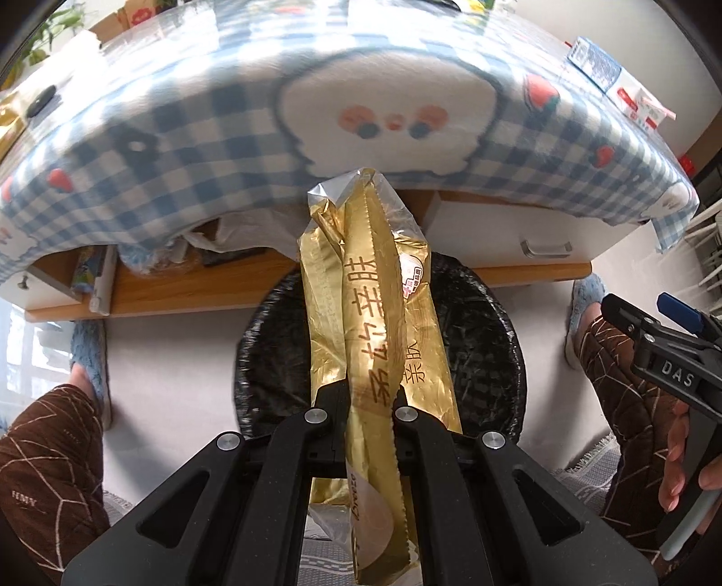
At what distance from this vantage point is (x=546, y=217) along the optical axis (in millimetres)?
255

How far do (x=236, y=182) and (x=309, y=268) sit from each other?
67 millimetres

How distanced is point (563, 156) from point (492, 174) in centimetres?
5.4

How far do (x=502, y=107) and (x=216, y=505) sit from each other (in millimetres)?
179

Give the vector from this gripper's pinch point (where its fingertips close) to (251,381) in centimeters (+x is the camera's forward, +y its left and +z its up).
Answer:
(9.5, 9.4, -4.0)

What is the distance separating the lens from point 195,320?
481mm

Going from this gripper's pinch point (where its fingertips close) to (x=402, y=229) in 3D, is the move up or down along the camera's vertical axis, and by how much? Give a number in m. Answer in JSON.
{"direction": "up", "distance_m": 0.073}

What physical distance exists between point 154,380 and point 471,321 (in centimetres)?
58.2

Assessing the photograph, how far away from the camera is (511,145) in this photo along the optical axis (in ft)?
0.392

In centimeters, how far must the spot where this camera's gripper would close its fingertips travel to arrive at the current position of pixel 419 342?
3.6

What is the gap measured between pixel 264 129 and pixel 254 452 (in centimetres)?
12.8

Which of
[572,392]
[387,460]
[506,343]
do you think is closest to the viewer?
[387,460]

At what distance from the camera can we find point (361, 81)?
8.7 centimetres

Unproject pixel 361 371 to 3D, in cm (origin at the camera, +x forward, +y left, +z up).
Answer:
(8.1, -0.1, -2.2)

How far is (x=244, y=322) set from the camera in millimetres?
490

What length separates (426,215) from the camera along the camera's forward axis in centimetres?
26.3

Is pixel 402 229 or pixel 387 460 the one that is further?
pixel 402 229

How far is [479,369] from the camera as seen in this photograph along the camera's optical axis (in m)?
0.298

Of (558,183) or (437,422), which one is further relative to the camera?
(558,183)

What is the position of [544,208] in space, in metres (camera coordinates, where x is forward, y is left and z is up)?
(0.238, -0.199, 0.094)

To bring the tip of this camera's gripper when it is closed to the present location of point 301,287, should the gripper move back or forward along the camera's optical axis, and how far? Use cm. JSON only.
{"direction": "forward", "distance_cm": 12.8}

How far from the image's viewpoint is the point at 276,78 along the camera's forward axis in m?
0.081

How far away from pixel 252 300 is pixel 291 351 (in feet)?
0.307

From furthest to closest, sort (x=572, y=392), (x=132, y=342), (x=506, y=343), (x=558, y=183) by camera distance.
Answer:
(x=572, y=392) > (x=132, y=342) > (x=506, y=343) > (x=558, y=183)

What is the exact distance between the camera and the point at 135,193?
0.372ft

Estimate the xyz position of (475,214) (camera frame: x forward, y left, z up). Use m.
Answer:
(0.247, -0.114, 0.080)

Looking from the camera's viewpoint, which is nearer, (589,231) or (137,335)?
(589,231)
